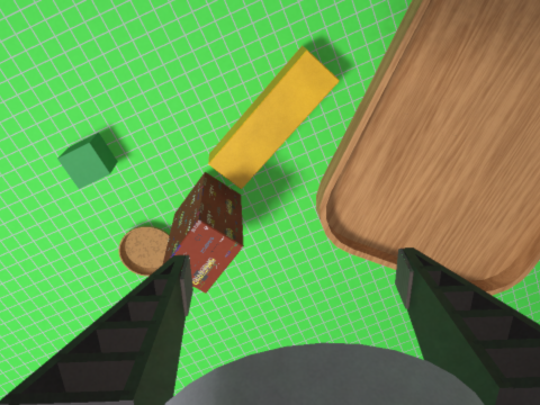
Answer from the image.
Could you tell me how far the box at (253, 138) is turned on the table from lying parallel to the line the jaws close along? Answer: 47 degrees.
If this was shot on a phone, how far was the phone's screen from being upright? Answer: 65 degrees.
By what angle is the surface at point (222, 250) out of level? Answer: 0 degrees.
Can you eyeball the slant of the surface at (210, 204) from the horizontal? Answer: 90 degrees.
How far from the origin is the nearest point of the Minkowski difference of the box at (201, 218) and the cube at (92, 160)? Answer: 69 mm.
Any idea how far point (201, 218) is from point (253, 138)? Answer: 88 mm.
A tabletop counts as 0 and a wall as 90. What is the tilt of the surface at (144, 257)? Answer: 0 degrees.
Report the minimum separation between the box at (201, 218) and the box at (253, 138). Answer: 14 mm.
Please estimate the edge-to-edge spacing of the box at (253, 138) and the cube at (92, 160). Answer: 83 mm.
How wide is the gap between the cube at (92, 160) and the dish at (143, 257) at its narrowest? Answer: 61 mm.
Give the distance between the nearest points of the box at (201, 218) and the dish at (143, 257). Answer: 18 mm.
